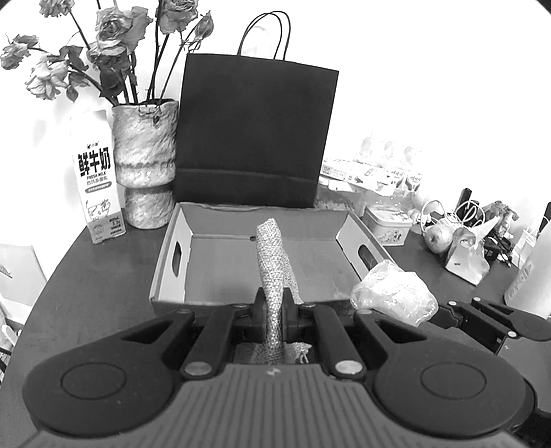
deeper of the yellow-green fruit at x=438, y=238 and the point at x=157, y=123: yellow-green fruit at x=438, y=238
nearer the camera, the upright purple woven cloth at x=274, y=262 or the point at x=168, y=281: upright purple woven cloth at x=274, y=262
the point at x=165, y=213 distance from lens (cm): 47
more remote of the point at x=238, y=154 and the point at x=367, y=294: point at x=238, y=154
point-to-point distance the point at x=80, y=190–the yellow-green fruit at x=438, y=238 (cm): 73
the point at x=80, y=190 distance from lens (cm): 34
